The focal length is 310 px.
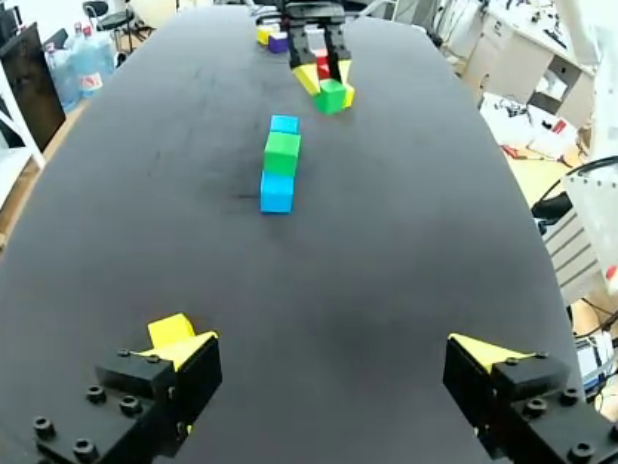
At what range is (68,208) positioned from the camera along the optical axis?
285mm

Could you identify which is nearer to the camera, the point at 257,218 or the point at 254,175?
the point at 257,218

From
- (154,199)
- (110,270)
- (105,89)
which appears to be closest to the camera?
(110,270)

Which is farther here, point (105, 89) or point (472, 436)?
point (105, 89)

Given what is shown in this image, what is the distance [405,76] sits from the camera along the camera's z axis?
51.5 cm

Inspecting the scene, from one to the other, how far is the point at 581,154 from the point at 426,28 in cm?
185.3

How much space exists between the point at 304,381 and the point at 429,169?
0.964 ft

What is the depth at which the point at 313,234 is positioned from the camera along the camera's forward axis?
303mm

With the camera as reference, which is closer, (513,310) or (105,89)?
(513,310)

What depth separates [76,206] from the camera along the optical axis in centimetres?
28.8

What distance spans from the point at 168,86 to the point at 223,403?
0.45 m

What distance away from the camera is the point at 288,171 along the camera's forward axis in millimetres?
289

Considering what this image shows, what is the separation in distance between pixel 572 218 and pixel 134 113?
0.85 m

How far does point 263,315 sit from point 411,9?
295.7cm

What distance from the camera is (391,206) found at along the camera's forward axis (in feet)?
1.10

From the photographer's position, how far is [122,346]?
22.0 centimetres

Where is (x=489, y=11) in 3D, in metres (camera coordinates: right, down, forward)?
(1.180, -1.484, 1.433)

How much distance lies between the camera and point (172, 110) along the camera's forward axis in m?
0.39

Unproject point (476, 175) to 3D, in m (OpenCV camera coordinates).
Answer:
(0.231, -0.078, 0.383)

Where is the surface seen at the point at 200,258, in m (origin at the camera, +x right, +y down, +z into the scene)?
(-0.100, 0.025, 0.276)

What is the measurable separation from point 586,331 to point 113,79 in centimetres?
189.8

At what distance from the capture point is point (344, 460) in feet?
0.63

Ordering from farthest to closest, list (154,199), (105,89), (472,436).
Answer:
1. (105,89)
2. (154,199)
3. (472,436)
